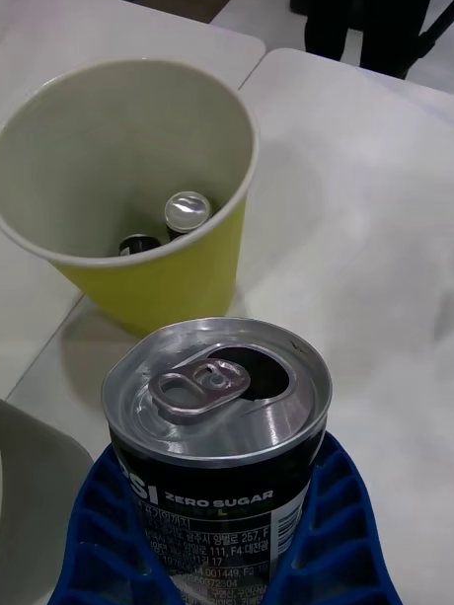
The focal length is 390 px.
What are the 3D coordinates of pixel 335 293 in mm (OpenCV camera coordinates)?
(133, -11, 479)

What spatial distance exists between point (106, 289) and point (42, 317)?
23.7 cm

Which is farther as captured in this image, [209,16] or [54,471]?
[209,16]

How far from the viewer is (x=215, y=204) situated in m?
0.419

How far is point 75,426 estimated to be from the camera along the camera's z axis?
1.394 feet

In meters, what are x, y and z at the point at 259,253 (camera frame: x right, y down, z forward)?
(0.042, -0.064, 0.508)

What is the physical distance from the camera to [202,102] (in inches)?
13.34

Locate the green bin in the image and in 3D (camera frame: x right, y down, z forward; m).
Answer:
[165,278], at (-0.045, -0.017, 0.283)

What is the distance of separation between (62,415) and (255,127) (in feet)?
1.173

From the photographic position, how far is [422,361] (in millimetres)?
437

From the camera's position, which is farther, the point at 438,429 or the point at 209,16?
the point at 209,16

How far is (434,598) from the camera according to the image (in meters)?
0.344

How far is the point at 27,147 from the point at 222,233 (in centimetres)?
18.6

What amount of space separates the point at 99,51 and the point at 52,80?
478 mm

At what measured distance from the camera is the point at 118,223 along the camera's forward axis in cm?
44.5

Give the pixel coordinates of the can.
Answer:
[219,406]

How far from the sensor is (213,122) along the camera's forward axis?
1.141ft

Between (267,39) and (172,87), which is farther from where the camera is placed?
(267,39)

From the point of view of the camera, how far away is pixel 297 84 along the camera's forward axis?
643 millimetres
